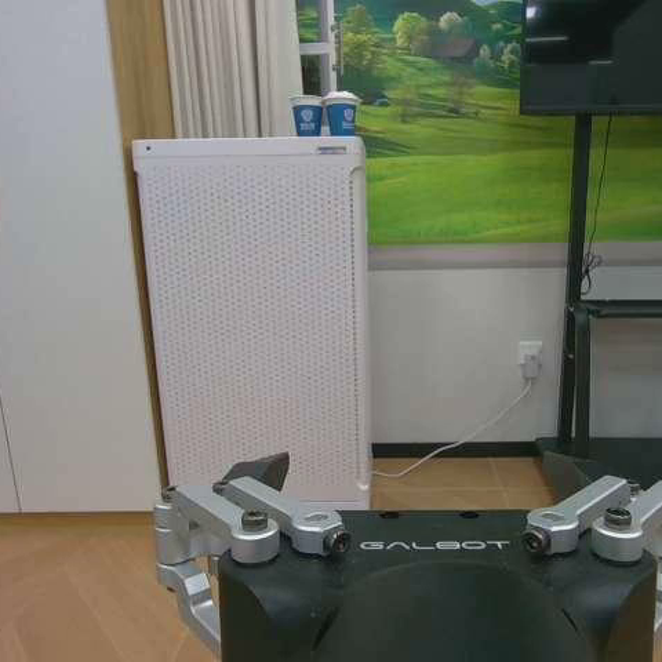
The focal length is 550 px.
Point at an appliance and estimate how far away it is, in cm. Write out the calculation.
Pixel: (251, 317)
Opposite edges: (151, 326), (365, 321)
Span in pixels = √((365 − 151)² + (326 − 321)²) = 214 px
Real span ≈ 55.5 cm
Distance = focal length × real span ÷ span in pixels = 550 × 55.5 ÷ 214 = 142.6 cm
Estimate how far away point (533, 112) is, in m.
1.52
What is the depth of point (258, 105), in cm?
163.4
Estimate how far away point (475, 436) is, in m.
2.00
